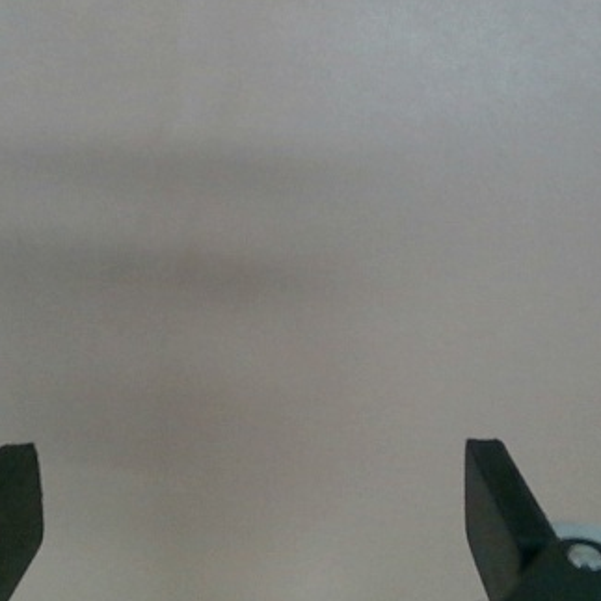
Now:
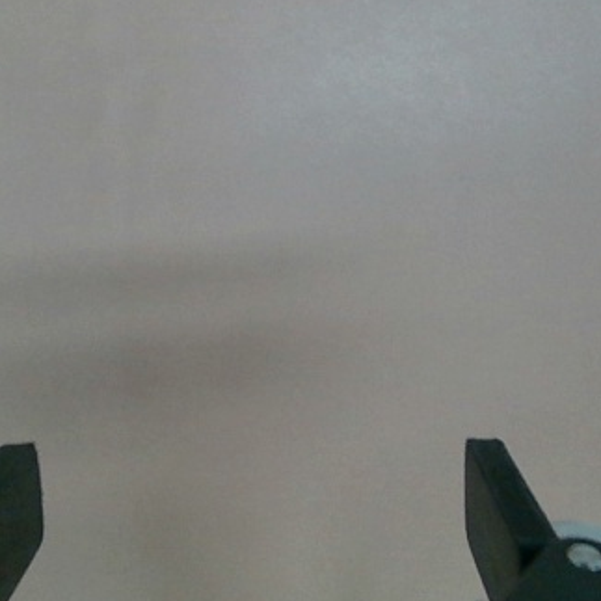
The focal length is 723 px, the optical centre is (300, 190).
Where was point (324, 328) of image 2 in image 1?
[378, 379]
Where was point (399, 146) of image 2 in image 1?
[489, 201]
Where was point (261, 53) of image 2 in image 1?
[354, 79]
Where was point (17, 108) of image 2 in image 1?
[84, 103]
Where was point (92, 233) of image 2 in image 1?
[147, 245]
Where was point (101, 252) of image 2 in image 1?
[154, 266]
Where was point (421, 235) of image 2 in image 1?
[497, 298]
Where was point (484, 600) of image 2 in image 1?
on the gripper
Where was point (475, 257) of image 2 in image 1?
[552, 330]
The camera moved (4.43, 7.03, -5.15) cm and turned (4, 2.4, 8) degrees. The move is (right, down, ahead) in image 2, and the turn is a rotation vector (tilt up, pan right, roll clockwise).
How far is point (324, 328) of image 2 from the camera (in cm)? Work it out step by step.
Same point in image 1: (378, 379)
Lens distortion: small
Without the rotation = (378, 379) rotated by (-4, -2.4, -8) degrees = (378, 422)
Shift in y = 422 − 328 = 94 px
Pixels from centre = 422 − 190 = 232 px
Depth = (focal length × move down − pixels from centre × move ahead) ÷ shift = (723 × 7.03 − 232 × (-5.15)) ÷ 94 = (5082.69 − (-1194.8)) ÷ 94 = 6277.49 ÷ 94 = 66.8 cm
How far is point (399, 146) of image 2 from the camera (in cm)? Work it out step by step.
Same point in image 1: (489, 201)
Lens distortion: small
Without the rotation = (489, 201) rotated by (-4, -2.4, -8) degrees = (461, 227)
Shift in y = 227 − 146 = 81 px
Pixels from centre = 227 − 190 = 37 px
Depth = (focal length × move down − pixels from centre × move ahead) ÷ shift = (723 × 7.03 − 37 × (-5.15)) ÷ 81 = (5082.69 − (-190.55)) ÷ 81 = 5273.24 ÷ 81 = 65.1 cm
